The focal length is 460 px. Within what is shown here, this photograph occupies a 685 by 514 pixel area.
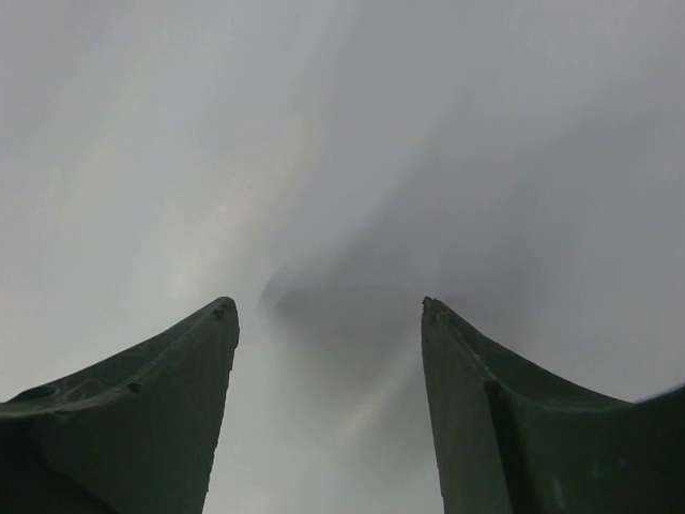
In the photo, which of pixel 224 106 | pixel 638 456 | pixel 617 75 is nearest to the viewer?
pixel 638 456

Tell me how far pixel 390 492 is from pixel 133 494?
0.408 ft

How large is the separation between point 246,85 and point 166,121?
3.3 centimetres

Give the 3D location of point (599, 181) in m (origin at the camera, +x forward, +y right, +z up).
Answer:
(0.143, 0.081, 0.024)

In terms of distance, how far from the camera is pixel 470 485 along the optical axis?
3.50 inches

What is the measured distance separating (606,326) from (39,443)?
158 mm

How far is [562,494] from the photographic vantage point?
0.189 ft

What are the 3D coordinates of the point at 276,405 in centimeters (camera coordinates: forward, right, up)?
(17.8, -2.5, -5.7)

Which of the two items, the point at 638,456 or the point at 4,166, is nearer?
the point at 638,456

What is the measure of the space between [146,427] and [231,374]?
98mm

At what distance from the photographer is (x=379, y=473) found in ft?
0.580

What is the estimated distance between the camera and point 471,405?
8.8cm

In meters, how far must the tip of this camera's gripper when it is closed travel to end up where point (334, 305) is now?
0.017

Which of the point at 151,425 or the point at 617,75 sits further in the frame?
the point at 617,75

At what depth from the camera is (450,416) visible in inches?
4.15

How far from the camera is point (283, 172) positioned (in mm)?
160

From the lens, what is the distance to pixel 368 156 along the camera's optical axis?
0.154 metres

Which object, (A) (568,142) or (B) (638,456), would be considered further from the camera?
(A) (568,142)

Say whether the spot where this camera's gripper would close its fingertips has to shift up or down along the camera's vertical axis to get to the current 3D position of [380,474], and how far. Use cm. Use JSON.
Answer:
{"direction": "down", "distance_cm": 6.7}

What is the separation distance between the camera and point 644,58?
135 millimetres

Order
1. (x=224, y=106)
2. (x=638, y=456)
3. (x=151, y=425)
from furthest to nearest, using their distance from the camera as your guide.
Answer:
(x=224, y=106) > (x=151, y=425) > (x=638, y=456)

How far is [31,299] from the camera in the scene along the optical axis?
18.7 cm

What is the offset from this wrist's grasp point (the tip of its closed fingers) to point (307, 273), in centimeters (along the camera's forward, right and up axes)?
(1.6, -0.6, 1.1)

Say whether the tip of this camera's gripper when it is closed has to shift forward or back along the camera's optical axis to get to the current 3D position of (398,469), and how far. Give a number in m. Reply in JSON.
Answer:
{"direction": "forward", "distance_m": 0.026}

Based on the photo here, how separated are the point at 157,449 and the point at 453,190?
113 millimetres

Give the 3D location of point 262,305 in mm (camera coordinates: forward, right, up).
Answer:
(171, -30, -18)

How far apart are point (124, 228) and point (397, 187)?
0.104m
